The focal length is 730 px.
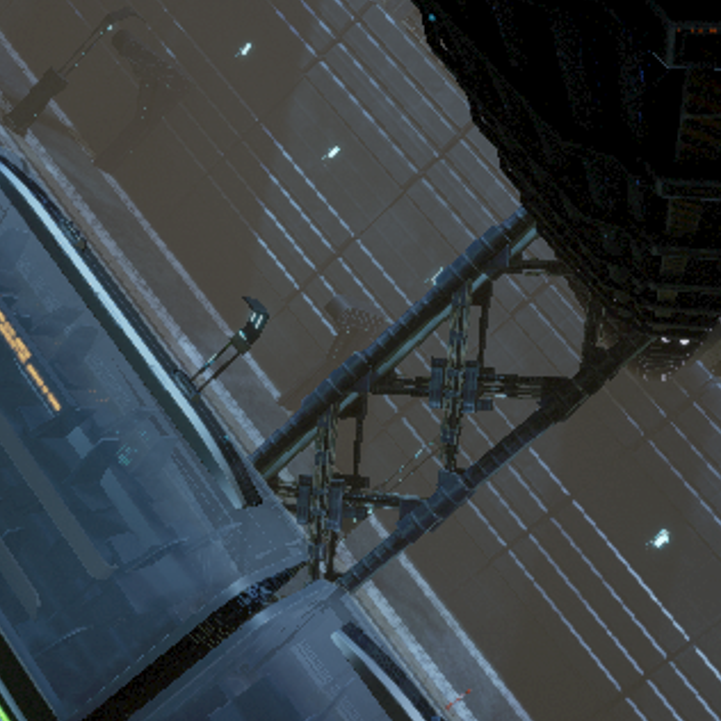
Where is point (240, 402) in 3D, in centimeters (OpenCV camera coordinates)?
(-372, 145, 2455)

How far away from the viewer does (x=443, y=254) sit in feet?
84.9

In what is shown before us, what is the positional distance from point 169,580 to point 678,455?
17493mm

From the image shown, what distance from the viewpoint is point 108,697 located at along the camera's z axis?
8645 mm

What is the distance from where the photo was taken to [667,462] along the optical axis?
22355mm

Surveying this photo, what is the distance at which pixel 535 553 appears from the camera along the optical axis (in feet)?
77.8

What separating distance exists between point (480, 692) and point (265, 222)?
18200 millimetres

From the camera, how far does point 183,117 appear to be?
2994 centimetres

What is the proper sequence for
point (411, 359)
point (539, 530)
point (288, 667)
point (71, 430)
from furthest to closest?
point (411, 359), point (539, 530), point (288, 667), point (71, 430)

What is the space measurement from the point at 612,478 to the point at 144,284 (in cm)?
1684

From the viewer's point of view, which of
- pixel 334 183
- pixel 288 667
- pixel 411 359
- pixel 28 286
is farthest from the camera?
pixel 334 183

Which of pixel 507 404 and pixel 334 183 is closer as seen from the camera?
pixel 507 404

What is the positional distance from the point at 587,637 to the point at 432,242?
572 inches

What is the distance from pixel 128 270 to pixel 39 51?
522 inches

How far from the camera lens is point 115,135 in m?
31.3

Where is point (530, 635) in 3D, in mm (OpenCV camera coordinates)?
(5853, 9406, 23786)

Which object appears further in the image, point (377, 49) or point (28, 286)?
point (377, 49)

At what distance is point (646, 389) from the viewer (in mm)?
22932

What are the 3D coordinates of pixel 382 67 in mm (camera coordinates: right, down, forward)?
(976, -10408, 26993)

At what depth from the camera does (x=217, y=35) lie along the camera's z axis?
98.0 ft

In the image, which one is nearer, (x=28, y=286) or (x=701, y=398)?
(x=28, y=286)

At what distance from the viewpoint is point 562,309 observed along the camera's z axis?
78.6 ft

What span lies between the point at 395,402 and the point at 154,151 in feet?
46.2
